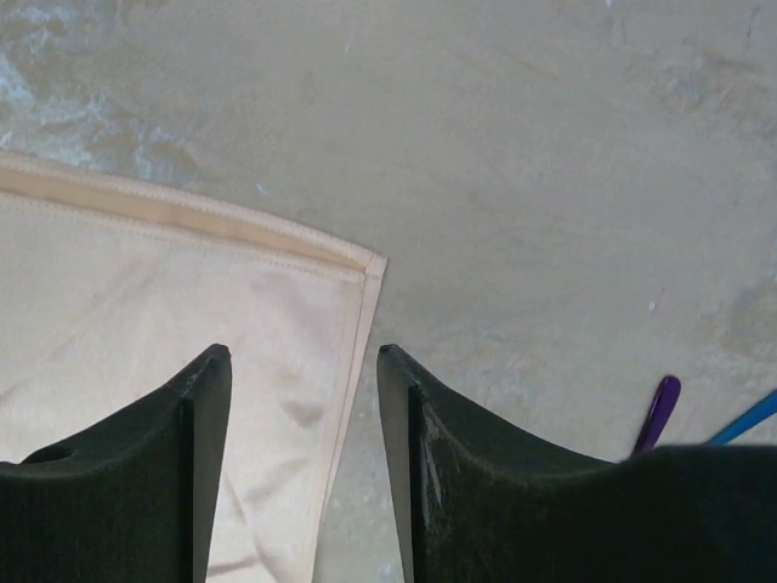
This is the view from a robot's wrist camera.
The axial distance from the jaws to the purple spoon at [669, 388] is 6.1 centimetres.
Relative to my fingers, the purple spoon at [669, 388] is on my right.
